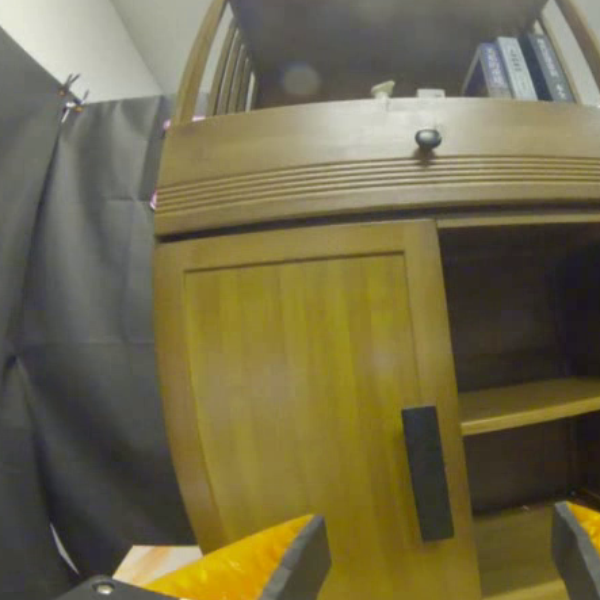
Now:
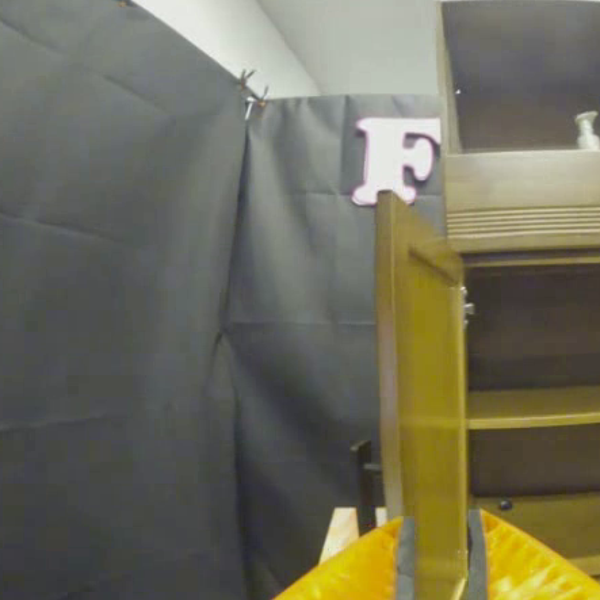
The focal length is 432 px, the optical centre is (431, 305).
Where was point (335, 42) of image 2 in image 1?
[176, 46]
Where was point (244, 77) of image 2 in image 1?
[68, 82]
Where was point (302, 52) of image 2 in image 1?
[154, 62]
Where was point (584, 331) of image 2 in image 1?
hidden
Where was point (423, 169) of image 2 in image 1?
hidden
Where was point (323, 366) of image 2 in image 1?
[115, 390]
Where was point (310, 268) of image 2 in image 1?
[101, 281]
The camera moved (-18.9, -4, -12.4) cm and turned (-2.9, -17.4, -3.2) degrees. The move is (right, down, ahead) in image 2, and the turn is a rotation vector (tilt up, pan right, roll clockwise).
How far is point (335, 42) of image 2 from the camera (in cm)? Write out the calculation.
Match in image 1: (176, 46)
Lens distortion: too large to triangulate
Depth by eye ≈ 193.0 cm
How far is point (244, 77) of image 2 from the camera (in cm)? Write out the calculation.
Match in image 1: (68, 82)
Lens distortion: too large to triangulate
Depth by eye ≈ 131.8 cm
